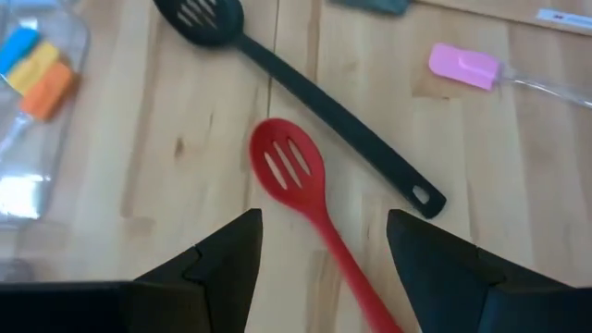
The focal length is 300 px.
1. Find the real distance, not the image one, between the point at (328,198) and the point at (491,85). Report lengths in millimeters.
179 mm.
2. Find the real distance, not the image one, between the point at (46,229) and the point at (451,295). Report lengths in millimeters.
340 mm.
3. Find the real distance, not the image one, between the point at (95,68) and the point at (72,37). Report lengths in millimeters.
52 mm.
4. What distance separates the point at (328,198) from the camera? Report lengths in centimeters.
25.8 cm.
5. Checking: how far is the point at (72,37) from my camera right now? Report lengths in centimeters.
32.4 cm.
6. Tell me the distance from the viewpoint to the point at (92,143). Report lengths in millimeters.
292 mm.
